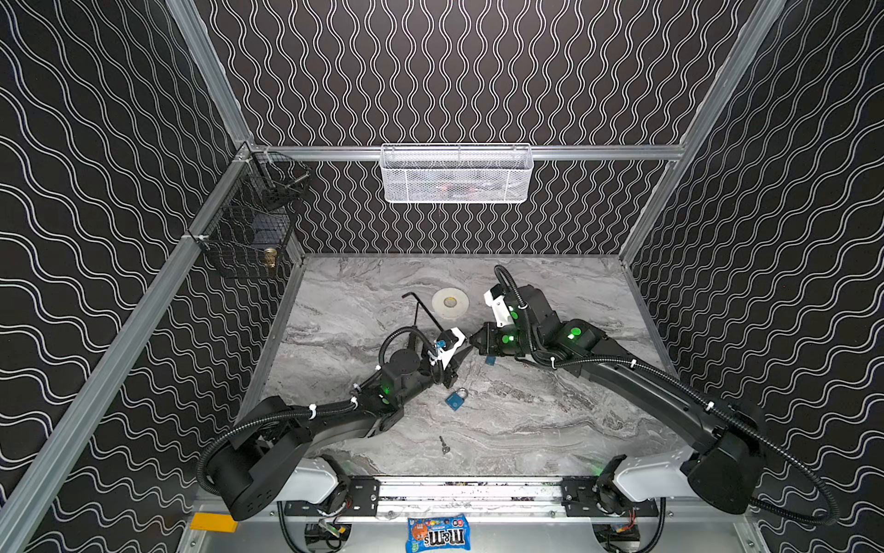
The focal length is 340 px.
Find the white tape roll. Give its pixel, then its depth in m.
(450, 303), 1.088 m
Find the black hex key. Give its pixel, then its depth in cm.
(411, 293), 111.7 cm
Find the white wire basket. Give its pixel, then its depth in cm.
(473, 174), 61.7 cm
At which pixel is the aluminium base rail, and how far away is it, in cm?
(400, 497), 76.8 cm
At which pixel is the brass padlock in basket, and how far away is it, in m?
(270, 252), 0.825 m
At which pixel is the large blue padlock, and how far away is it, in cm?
(456, 399), 88.9 cm
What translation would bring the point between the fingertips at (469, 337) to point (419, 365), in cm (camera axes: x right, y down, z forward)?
-10.3, 3.3, -13.4
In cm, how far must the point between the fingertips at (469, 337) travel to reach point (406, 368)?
19.3
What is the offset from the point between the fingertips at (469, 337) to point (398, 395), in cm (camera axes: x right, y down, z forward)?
-14.2, 9.3, -12.1
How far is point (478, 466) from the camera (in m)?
0.804
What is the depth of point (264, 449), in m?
0.497
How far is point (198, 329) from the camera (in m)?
0.762
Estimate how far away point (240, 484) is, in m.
0.424
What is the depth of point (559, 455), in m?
0.818
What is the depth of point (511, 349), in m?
0.647
